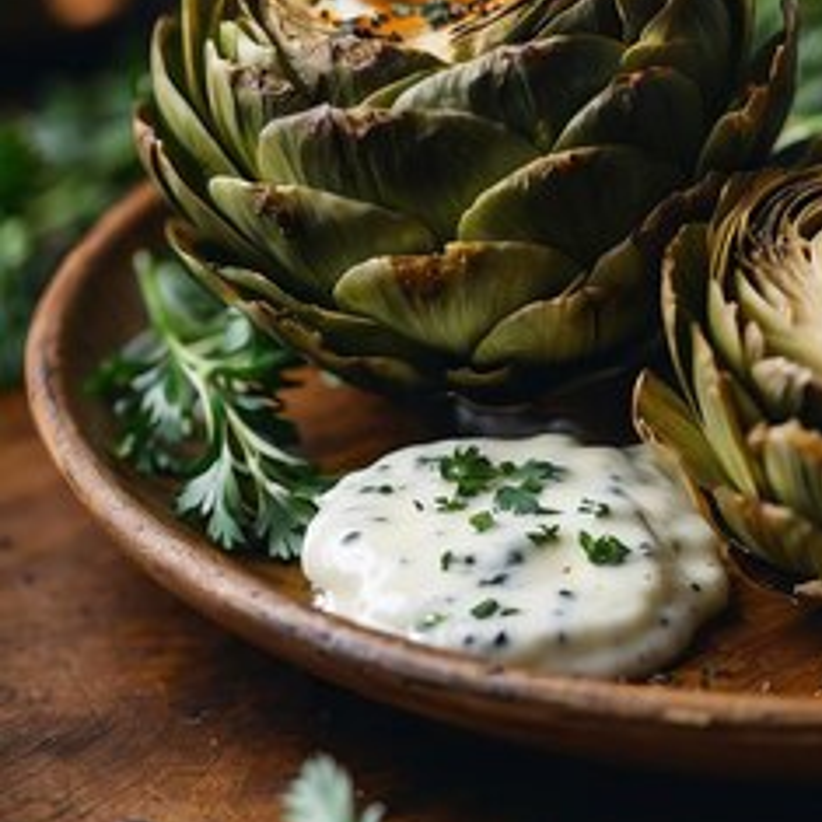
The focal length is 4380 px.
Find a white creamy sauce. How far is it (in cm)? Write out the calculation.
Pixel: (522, 554)
Endpoints: (309, 533), (725, 575)
Size in the image = sqrt((725 - 309)^2 + (575 - 533)^2) = 418 px
True size: about 6.2 cm
Depth = focal length * true size / size in the image = 4380 * 6.2 / 418 = 65.0 cm
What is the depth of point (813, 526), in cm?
62.5
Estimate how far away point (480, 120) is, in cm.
66.7
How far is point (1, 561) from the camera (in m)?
0.716
